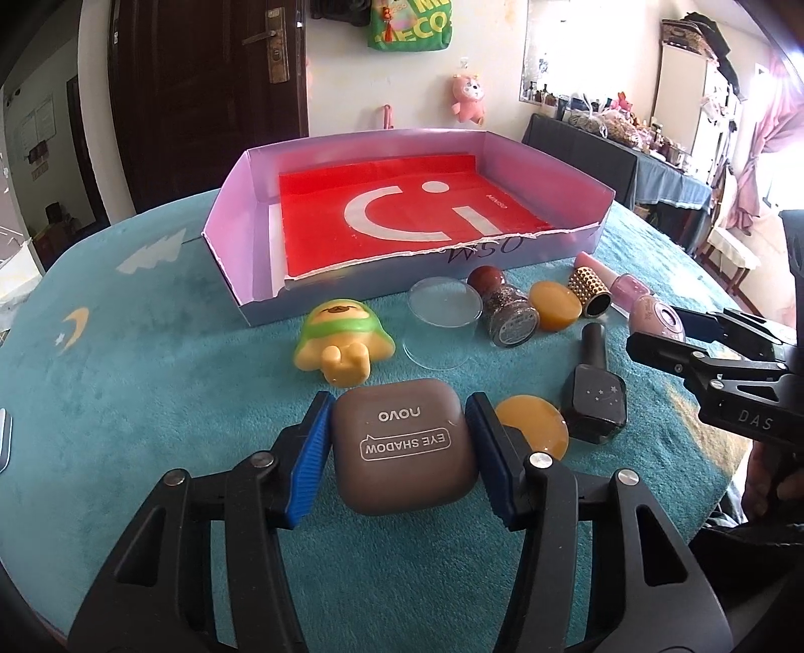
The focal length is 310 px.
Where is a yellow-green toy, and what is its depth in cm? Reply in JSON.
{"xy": [342, 339], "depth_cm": 13.1}
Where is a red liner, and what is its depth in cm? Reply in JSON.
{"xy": [402, 211], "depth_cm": 28.8}
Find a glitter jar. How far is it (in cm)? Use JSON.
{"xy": [508, 314], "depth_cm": 15.5}
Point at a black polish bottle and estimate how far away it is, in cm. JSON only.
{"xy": [596, 397], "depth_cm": 12.1}
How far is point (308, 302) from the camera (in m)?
0.171
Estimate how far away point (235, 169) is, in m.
0.217
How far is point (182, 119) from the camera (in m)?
0.672
